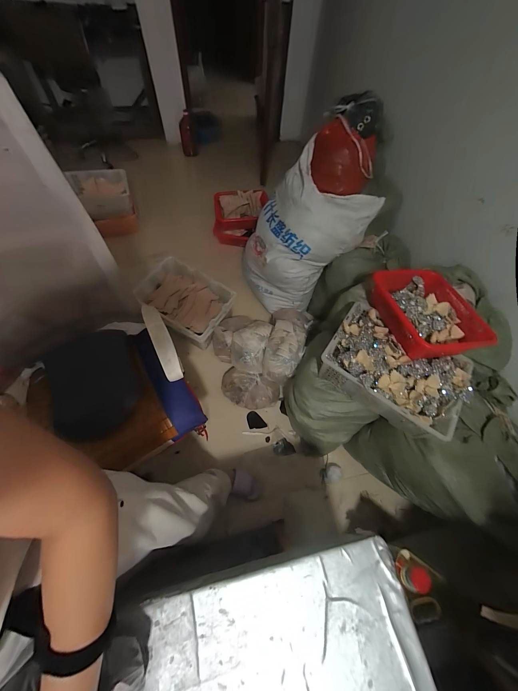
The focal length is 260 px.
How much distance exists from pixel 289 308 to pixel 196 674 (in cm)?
143.3

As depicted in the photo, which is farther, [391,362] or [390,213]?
[390,213]

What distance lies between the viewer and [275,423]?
1.344 metres

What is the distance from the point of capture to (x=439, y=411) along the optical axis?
0.889 metres

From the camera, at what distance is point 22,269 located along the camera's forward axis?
0.673 metres

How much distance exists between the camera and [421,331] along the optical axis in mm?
898

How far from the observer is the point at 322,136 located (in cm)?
117.4

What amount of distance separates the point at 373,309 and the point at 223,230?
127.1 centimetres

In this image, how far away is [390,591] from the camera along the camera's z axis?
50.4 centimetres

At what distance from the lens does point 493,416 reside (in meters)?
1.034

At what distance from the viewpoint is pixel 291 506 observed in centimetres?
115.3

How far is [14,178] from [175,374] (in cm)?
55.7

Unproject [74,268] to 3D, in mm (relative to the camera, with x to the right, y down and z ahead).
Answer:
(-517, -216, 729)

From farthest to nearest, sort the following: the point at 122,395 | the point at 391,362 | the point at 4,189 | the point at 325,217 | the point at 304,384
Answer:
the point at 325,217
the point at 304,384
the point at 391,362
the point at 122,395
the point at 4,189

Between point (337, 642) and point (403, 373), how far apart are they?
71.1 cm

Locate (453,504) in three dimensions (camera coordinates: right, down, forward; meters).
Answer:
(0.666, 0.544, 0.894)

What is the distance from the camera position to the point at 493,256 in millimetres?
1199

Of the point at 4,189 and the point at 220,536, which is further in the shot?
the point at 220,536

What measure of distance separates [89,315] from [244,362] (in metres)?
0.694

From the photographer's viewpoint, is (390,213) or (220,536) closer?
(220,536)

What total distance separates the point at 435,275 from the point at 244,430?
1.108 meters

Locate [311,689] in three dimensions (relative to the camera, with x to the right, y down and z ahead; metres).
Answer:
(0.088, 0.573, 0.434)

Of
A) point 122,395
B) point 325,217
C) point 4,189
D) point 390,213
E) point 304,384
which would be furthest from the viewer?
point 390,213
